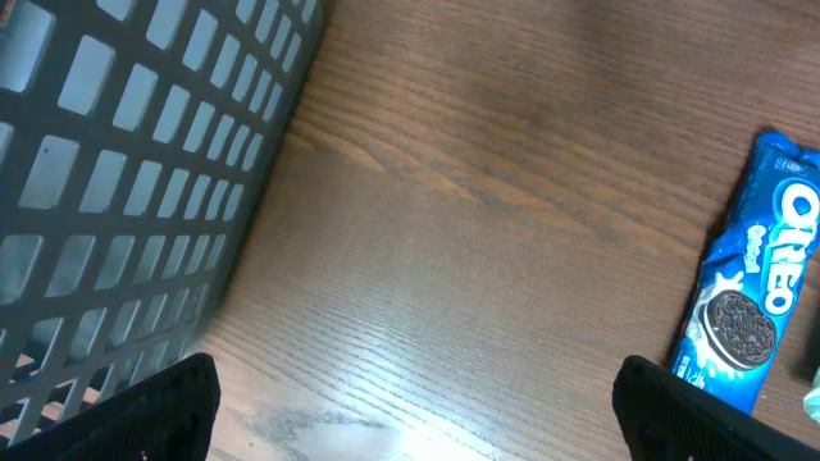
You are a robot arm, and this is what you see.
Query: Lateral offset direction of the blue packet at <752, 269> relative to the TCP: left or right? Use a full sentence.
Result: Compared with the jaws, the blue packet at <752, 269> is off to the right.
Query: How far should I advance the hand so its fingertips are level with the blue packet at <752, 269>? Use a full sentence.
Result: Looking down the gripper's axis, the fingertips are behind the blue packet at <752, 269> by 15.3 cm.
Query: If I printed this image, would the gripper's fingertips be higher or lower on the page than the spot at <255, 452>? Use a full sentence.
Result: In the image, the gripper's fingertips appear higher than the spot at <255, 452>.
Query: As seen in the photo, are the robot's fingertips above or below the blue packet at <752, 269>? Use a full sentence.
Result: In the photo, the robot's fingertips are below the blue packet at <752, 269>.
